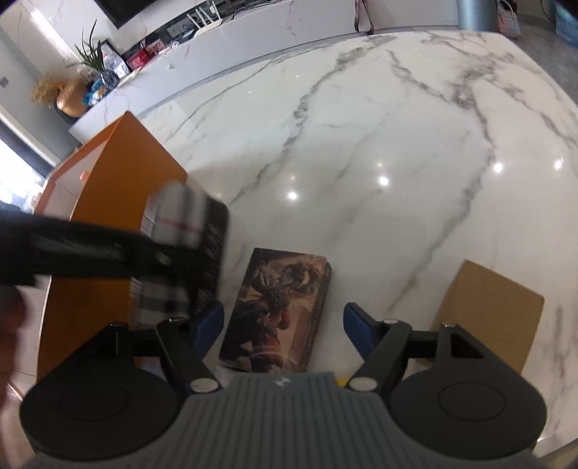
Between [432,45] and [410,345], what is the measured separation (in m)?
0.43

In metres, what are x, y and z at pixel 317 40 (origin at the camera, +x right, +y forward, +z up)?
(0.188, 1.236, 1.161)

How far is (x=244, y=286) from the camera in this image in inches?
7.42

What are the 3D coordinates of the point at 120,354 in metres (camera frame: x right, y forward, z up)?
(-0.047, 0.062, -0.032)

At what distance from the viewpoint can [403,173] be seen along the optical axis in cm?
20.9

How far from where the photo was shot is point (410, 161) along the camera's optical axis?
211 mm

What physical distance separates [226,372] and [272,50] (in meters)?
1.68

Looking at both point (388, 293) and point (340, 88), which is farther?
point (340, 88)

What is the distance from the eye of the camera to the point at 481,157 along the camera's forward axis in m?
0.19

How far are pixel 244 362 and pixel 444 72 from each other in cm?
38.4

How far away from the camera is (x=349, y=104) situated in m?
0.27

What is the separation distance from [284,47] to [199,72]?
0.57m

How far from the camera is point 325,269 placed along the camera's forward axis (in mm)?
178

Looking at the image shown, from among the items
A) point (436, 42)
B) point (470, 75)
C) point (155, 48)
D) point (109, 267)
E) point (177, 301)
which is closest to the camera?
point (109, 267)

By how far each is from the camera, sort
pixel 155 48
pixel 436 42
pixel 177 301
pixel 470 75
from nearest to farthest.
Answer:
pixel 177 301, pixel 470 75, pixel 436 42, pixel 155 48

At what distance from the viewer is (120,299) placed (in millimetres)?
192

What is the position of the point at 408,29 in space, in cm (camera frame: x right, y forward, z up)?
(69.2, 103.9, 119.2)

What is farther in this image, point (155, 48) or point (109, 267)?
point (155, 48)

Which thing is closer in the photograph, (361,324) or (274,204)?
(361,324)

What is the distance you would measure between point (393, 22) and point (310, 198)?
1.58 m

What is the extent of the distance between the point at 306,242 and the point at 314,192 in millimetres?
48

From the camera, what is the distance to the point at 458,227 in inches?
6.73

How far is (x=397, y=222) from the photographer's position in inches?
7.57
